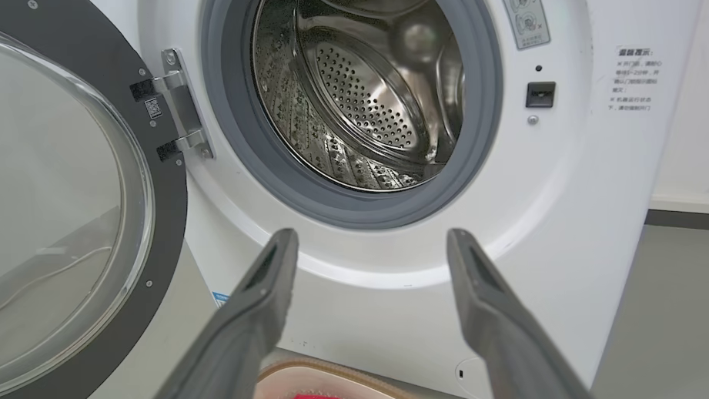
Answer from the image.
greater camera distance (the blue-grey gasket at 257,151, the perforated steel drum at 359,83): the perforated steel drum
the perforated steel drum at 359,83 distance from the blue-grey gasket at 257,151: 0.348 m
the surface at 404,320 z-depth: 0.519 m
